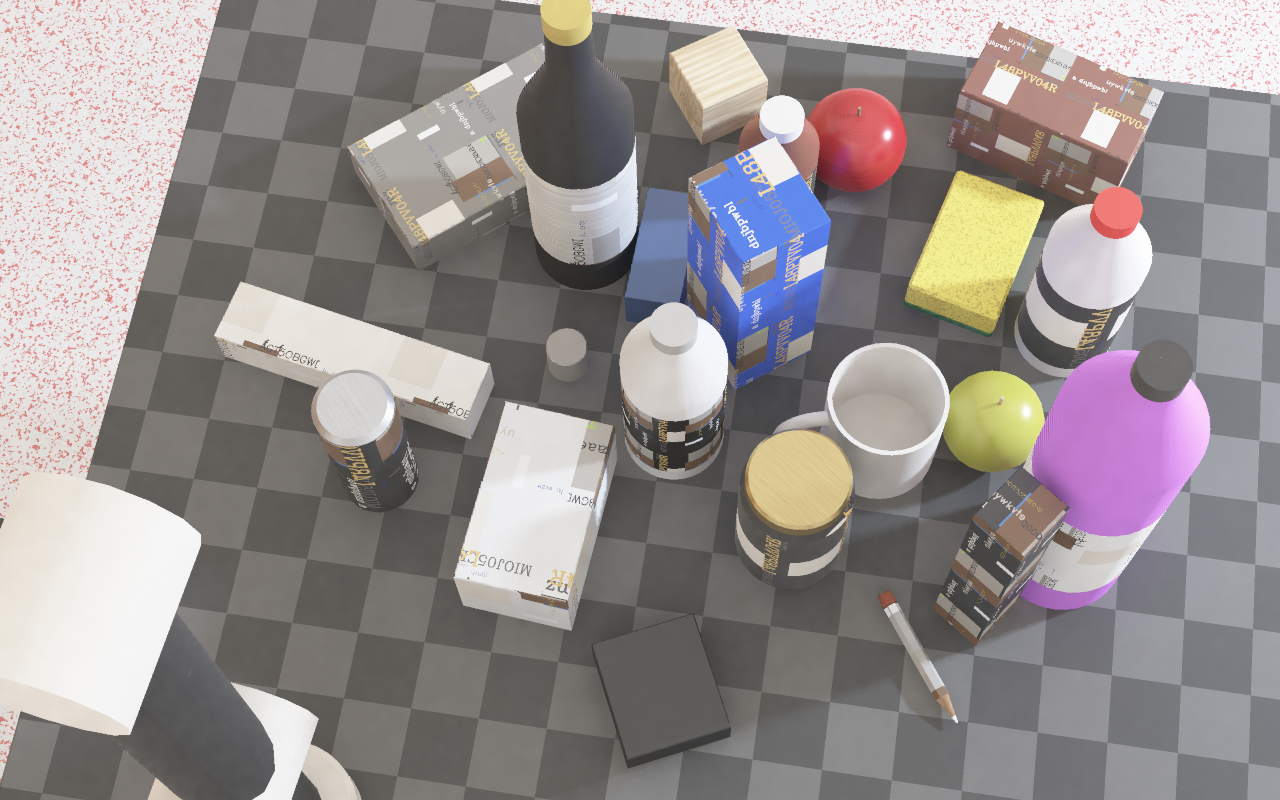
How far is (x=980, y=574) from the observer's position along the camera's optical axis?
1.18 m

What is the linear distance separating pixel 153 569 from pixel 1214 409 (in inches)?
33.13

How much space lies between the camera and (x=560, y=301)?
139.0 centimetres

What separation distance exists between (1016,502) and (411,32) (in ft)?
2.09

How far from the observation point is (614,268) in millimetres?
1374

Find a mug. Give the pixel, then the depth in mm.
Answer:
[883,417], 1346 mm

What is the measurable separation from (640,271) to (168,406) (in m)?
0.35

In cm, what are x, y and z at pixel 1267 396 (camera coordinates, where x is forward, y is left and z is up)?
(135.2, -44.2, 0.2)

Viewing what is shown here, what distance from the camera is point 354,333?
4.402 feet

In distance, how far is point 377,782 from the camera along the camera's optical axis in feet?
4.13

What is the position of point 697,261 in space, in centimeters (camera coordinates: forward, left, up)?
(128.1, -3.8, 9.2)

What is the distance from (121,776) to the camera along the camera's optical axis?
4.140 ft

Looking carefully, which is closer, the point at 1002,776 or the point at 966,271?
the point at 1002,776

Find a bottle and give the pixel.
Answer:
[1114, 464]

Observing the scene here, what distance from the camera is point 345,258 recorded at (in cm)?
140.6

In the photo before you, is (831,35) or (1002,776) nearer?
(1002,776)

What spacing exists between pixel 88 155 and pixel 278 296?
41.66 inches

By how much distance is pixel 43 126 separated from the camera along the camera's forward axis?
2322 mm

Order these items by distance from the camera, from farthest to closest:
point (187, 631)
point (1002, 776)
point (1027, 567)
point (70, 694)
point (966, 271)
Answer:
point (966, 271)
point (1002, 776)
point (1027, 567)
point (187, 631)
point (70, 694)
